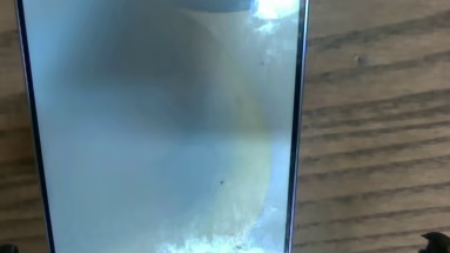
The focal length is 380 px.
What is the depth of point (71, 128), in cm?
10.8
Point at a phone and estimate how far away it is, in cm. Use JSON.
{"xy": [162, 0], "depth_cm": 9.9}
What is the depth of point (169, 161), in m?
0.112
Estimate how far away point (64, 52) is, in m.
0.102
